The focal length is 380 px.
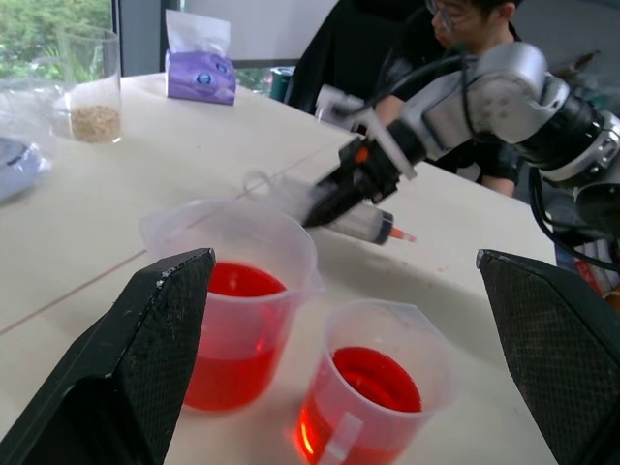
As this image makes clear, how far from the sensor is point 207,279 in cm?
9.8

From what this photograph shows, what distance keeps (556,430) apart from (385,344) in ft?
0.643

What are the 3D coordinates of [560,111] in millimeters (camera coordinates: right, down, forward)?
(194, -95, 294)

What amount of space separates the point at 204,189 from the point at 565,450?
0.427 meters

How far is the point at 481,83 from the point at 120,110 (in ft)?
1.432

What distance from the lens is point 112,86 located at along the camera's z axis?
0.471 m

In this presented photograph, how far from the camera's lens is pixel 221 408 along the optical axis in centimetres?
23.7

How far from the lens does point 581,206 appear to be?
0.321m

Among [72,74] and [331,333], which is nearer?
[331,333]

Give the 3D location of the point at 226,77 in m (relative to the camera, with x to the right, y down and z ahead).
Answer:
(-0.150, -0.278, 0.671)

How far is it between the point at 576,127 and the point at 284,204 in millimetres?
266

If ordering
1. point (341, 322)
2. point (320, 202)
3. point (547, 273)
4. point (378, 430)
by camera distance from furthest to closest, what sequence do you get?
point (320, 202)
point (341, 322)
point (378, 430)
point (547, 273)

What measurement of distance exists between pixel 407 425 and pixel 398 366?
0.055 meters

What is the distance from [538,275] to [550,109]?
27.8 centimetres

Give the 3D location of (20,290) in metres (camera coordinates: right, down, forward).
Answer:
(-0.215, 0.042, 0.280)

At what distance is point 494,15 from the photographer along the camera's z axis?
2.643 feet

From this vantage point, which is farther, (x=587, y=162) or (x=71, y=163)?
(x=71, y=163)

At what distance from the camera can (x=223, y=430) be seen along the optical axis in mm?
232

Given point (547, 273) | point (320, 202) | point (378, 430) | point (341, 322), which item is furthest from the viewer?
point (320, 202)

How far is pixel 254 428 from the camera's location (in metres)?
0.239

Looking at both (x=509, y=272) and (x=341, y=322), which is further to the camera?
(x=341, y=322)

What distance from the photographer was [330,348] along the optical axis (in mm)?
229

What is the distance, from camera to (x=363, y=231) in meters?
0.389
